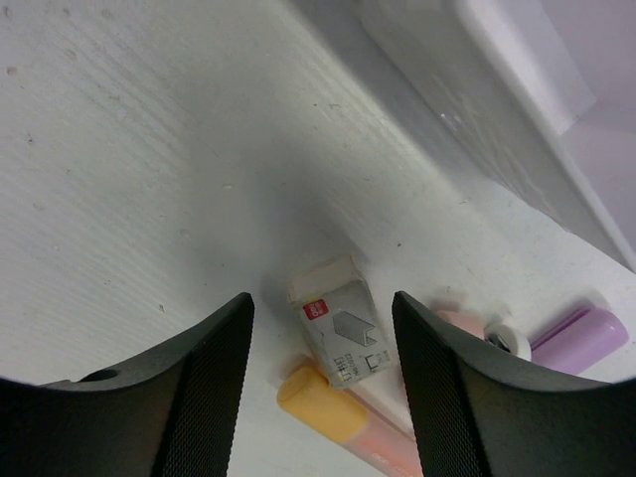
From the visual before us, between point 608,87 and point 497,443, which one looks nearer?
point 497,443

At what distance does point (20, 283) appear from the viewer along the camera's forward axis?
0.481ft

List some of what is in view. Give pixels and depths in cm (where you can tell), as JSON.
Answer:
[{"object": "orange marker", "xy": [333, 411], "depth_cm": 17.7}, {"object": "grey staple box", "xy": [343, 333], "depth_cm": 15.8}, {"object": "pink-purple marker", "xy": [581, 337], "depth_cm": 18.2}, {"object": "pink eraser", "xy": [459, 320]}]

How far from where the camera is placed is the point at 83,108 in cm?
12.4

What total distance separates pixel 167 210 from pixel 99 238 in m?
0.028

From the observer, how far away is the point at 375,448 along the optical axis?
196 millimetres

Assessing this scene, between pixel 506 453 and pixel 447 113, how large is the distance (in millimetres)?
98

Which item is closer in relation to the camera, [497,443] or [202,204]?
[497,443]

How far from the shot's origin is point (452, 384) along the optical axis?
7.9cm

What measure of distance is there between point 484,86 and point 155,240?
122 millimetres

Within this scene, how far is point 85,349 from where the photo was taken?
0.163 metres

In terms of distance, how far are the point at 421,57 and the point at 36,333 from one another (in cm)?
17.5

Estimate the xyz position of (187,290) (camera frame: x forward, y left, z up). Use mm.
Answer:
(158, 56, -19)

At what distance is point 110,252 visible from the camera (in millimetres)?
146

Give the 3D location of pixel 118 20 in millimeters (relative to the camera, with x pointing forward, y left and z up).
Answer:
(115, 62, 67)

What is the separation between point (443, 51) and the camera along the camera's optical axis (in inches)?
3.18

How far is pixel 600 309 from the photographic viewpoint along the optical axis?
18.3 centimetres

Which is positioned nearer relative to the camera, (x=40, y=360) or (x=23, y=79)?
(x=23, y=79)
